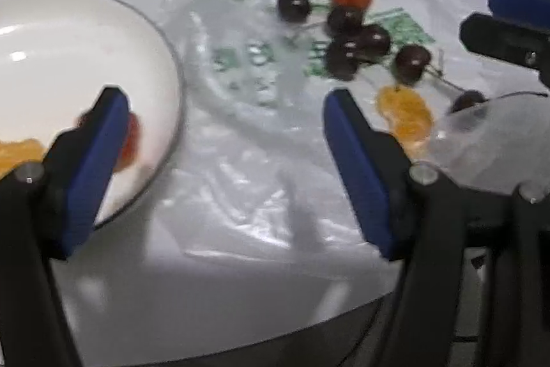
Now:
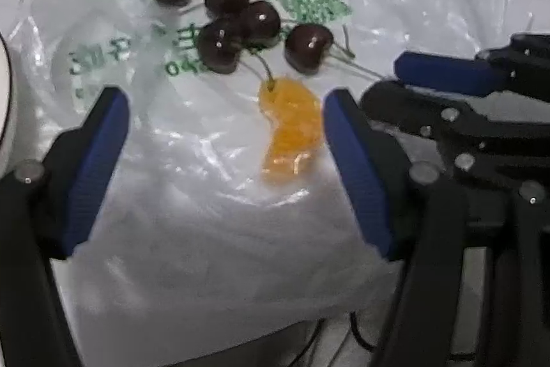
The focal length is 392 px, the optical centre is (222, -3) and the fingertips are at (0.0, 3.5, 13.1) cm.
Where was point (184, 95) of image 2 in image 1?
[316, 95]
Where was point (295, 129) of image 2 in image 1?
[413, 124]
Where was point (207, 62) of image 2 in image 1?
[334, 70]
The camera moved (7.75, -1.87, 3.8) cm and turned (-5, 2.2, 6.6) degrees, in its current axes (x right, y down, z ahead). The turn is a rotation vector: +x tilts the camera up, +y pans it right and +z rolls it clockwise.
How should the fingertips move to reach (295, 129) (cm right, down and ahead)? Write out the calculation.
Match in image 1: (413, 124)
Lens distortion: too large to triangulate
Depth ≈ 17.7 cm
Right of the camera ≈ 3.5 cm
Down from the camera ≈ 6.3 cm
From the fingertips = (right, down, depth) - fingertips = (3.5, 6.3, 17.7) - (0.0, 3.5, 13.1) = (3.5, 2.8, 4.6) cm
If I closed now, would that point be between the fingertips? no
